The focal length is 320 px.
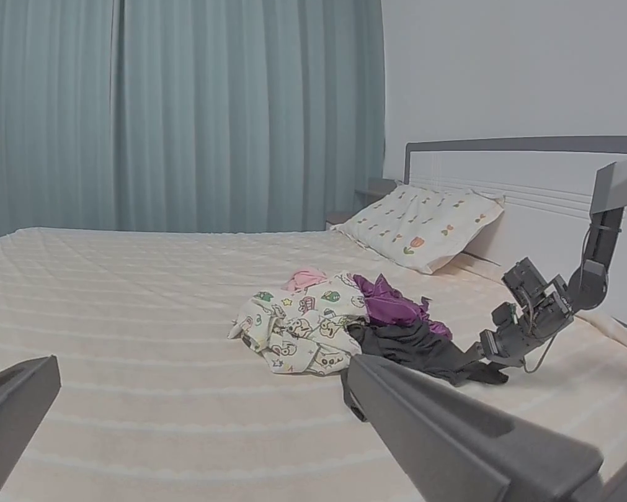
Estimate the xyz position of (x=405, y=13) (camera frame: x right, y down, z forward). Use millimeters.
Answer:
(584, -1224, 1516)

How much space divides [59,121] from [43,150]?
0.689ft

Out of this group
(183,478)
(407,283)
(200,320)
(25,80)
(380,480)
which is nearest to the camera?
(183,478)

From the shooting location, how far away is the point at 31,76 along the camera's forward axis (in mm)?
1234

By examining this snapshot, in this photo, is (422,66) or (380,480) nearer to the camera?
(380,480)

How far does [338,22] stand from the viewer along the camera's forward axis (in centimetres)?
170.2

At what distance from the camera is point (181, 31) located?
1450mm

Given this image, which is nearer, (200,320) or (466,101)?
(200,320)

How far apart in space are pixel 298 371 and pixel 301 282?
0.274 meters

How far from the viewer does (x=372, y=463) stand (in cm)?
39.4

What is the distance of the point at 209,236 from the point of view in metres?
1.436

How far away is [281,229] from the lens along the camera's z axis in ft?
6.315

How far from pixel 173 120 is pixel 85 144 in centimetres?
55.6

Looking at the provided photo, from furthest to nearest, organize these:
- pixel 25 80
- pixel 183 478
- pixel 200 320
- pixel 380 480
1. pixel 25 80
2. pixel 200 320
3. pixel 380 480
4. pixel 183 478

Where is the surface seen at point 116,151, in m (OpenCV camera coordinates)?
(-1.088, -0.559, 1.527)

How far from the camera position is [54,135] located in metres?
1.389

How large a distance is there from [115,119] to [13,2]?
3.750 ft

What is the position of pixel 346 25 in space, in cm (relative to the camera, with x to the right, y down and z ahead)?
(28.2, -132.1, 172.0)

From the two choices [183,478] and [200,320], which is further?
[200,320]

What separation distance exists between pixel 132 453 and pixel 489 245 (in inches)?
48.44

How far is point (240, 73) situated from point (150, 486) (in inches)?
72.37

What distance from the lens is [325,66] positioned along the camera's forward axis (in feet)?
5.768

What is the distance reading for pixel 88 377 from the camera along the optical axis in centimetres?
43.5
